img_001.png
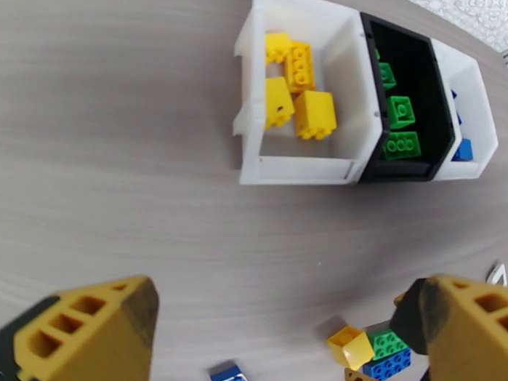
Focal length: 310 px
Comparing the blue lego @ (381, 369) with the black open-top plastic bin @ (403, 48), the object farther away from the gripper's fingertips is the black open-top plastic bin.
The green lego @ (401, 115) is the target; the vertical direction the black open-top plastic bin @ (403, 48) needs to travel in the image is down.
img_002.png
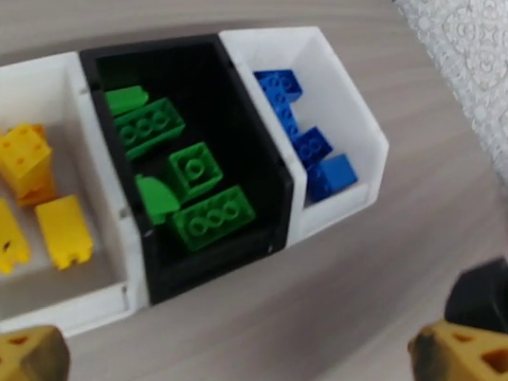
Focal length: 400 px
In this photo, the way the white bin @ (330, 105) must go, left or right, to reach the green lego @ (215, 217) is left.
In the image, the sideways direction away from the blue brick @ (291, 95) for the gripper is left.
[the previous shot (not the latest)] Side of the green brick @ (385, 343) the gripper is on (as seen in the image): left
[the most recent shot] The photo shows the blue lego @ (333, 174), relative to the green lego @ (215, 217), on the right.
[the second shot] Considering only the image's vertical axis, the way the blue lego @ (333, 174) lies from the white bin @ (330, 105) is down.
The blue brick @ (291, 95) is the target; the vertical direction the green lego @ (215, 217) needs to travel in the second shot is up.
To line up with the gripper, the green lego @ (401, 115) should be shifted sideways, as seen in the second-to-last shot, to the left.
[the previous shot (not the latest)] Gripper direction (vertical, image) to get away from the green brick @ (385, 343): up.
